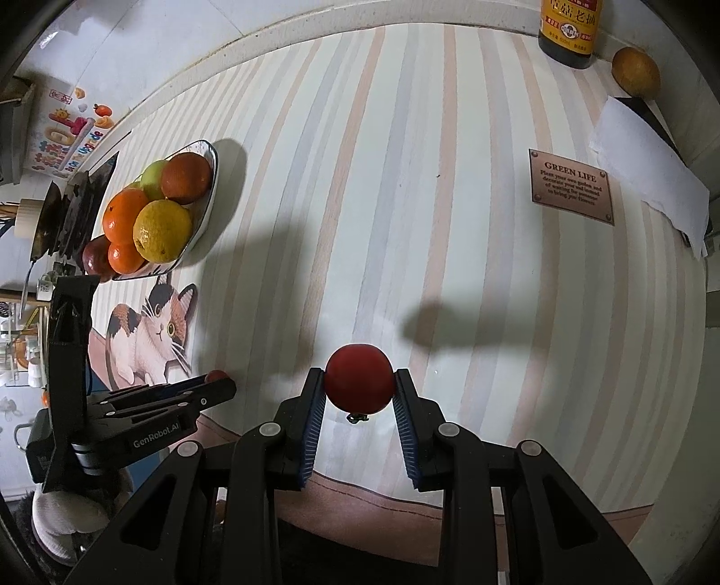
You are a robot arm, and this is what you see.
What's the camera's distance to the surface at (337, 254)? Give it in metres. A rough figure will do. Roughly 0.20 metres.
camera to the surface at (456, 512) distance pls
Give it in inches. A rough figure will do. Roughly 2 inches.
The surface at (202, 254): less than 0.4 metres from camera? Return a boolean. True
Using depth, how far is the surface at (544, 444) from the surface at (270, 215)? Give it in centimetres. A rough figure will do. Roughly 28 centimetres.
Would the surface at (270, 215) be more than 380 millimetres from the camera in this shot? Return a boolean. False
